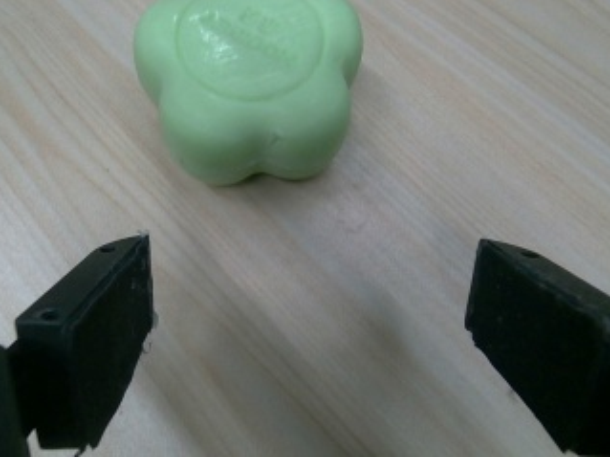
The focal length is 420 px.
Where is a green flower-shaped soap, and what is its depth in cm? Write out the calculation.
Position in the image: (247, 60)
Endpoints: (146, 91), (347, 91)
Span in pixels = 347 - 146 = 201 px
Real span ≈ 5.6 cm
Distance = focal length · real span / span in pixels = 420 · 5.6 / 201 = 11.7 cm
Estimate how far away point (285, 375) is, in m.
0.122
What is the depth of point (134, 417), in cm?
11.8
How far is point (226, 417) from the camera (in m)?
0.118
